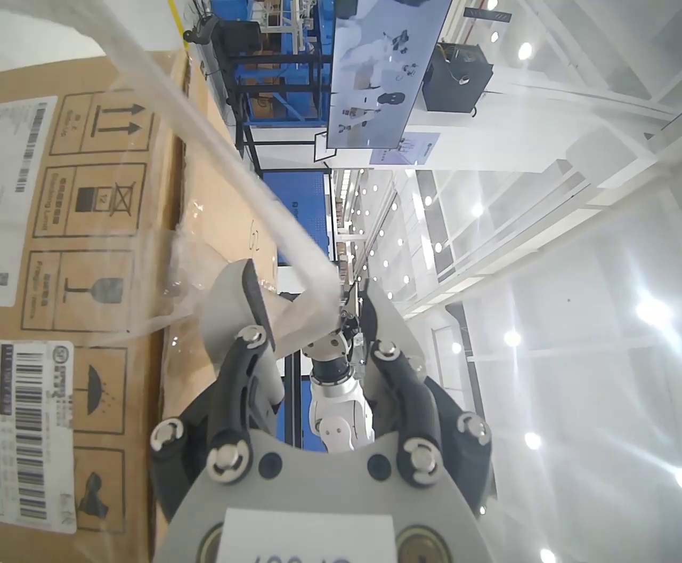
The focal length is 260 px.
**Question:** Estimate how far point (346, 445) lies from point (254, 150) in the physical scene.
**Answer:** About 3815 millimeters.

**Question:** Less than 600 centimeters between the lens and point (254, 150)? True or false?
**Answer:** True.

